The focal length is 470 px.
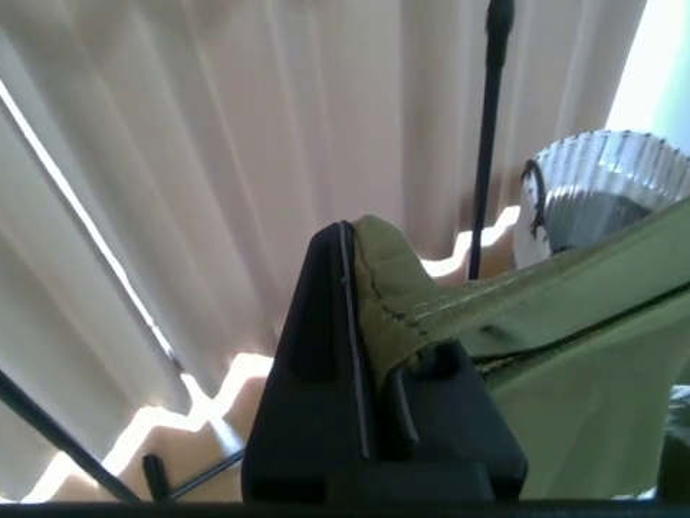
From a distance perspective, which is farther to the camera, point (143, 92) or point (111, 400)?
point (111, 400)

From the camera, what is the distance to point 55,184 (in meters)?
0.67

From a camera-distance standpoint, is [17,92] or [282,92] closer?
[17,92]

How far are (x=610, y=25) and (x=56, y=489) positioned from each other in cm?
166.8

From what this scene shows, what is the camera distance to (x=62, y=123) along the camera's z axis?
0.63 m

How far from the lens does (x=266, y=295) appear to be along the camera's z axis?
3.392 feet

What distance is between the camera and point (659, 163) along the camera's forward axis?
0.96 metres

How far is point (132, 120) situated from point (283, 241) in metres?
0.39

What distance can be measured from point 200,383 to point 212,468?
189 millimetres

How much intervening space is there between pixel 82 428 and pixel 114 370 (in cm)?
14.1

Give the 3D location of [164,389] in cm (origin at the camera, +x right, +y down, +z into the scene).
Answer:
(-40.1, 28.9, 101.0)

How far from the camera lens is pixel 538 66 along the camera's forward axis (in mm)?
1096

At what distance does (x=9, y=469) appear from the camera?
924 millimetres

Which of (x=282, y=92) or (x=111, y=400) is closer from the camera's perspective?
(x=282, y=92)

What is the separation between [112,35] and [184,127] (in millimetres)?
160

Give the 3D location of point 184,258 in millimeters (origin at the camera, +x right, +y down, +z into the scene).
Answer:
(-305, -1, 869)

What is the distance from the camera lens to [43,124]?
0.62 metres

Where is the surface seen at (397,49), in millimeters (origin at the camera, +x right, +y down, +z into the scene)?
(93, -377, 848)

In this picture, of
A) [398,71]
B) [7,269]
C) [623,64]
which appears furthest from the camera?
[623,64]

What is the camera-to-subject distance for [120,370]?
943 millimetres

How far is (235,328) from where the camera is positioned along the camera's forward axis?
1.04 metres

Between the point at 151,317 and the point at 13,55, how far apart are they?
0.50 meters

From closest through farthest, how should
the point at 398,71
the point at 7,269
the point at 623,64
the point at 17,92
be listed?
the point at 17,92 → the point at 7,269 → the point at 398,71 → the point at 623,64
